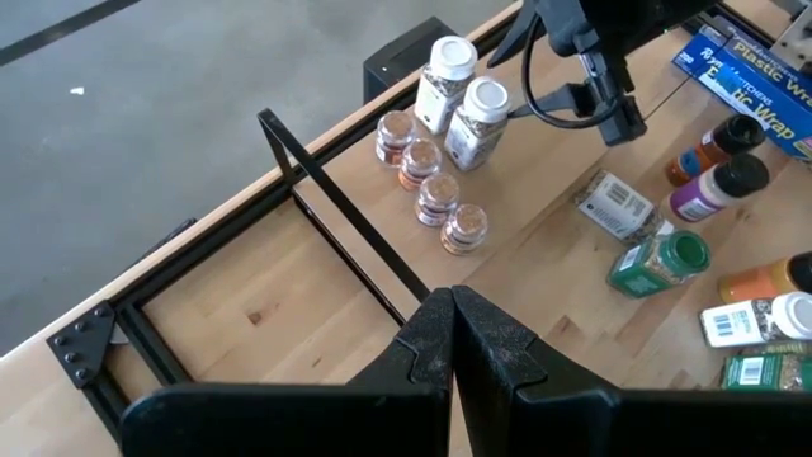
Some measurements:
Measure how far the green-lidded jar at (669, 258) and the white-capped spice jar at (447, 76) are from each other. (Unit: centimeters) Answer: I'd say 28 centimeters.
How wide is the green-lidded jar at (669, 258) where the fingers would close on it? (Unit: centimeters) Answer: Just about 5 centimeters.
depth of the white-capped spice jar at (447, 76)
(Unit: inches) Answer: Somewhere near 16 inches.
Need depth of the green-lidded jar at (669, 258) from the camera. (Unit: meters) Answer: Its depth is about 0.40 meters.
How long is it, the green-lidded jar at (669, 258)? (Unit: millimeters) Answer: Around 108 millimeters long.
